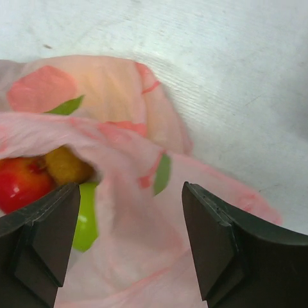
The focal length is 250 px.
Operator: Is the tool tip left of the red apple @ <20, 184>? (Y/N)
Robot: N.
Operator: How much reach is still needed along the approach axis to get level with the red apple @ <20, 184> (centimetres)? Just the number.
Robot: 8.0
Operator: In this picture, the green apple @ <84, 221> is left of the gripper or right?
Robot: left
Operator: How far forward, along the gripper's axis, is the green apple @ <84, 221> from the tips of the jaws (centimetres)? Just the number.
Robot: 3.2
